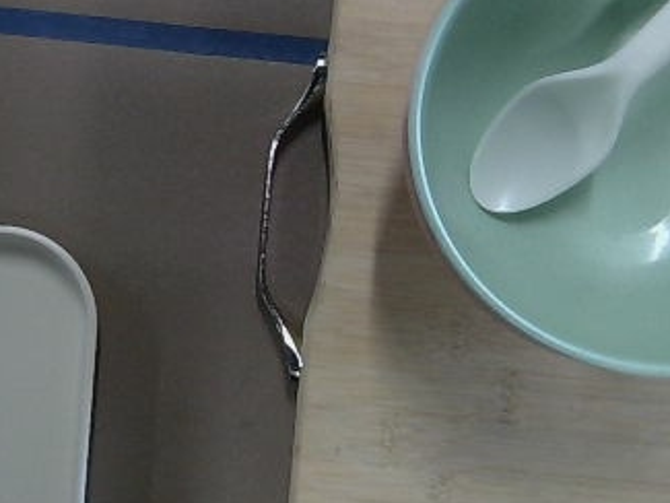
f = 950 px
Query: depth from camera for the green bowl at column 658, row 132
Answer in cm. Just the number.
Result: 31.7
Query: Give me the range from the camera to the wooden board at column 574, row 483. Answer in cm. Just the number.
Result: 34.0
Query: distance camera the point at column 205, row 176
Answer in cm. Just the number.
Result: 34.5
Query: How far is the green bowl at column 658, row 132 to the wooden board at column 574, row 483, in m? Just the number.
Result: 0.122
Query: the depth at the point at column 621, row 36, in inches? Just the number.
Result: 12.5
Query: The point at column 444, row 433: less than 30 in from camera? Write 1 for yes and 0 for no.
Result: 1
